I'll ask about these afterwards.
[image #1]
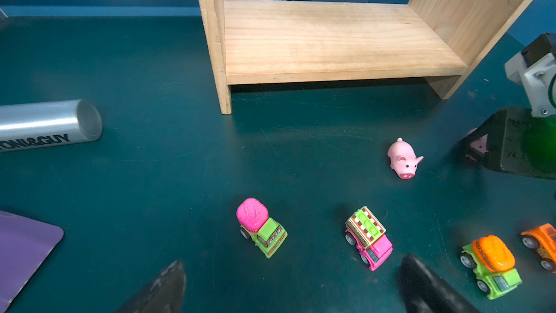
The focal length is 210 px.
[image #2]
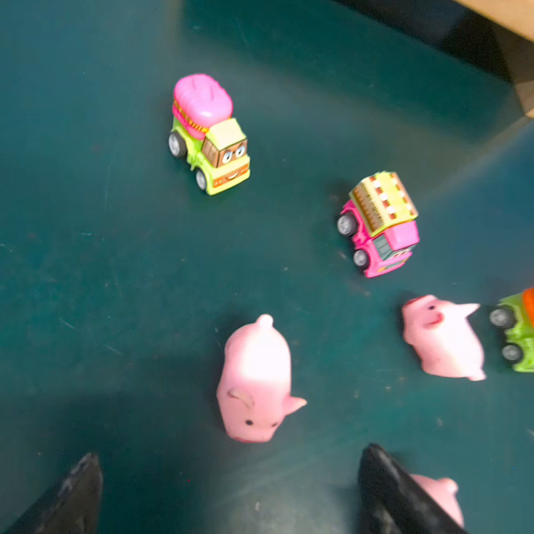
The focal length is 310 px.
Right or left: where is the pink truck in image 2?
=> right
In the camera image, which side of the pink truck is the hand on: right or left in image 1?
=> left
